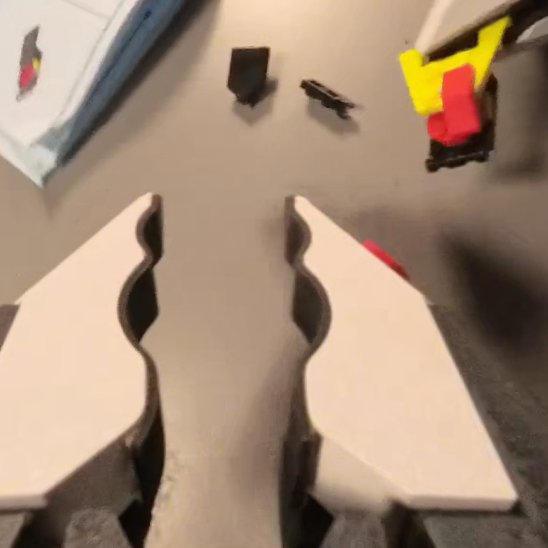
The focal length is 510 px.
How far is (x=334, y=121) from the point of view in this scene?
19.2 cm

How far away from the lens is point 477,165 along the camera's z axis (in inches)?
6.98

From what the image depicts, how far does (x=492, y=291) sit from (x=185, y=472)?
0.374 feet

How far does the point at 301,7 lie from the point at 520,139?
10.2cm

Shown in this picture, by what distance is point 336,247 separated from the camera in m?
0.112

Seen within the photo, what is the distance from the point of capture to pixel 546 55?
7.21 inches

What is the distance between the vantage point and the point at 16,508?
0.061m

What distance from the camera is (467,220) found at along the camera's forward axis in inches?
6.82

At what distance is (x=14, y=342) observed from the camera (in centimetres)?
8.2

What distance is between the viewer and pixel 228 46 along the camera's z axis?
0.210m

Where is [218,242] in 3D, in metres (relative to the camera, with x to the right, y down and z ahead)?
(-0.022, -0.013, 0.187)

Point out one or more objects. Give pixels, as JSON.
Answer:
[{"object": "small red brick", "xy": [384, 256]}]

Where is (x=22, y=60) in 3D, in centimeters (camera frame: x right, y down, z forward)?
(-11.3, -9.6, 21.3)
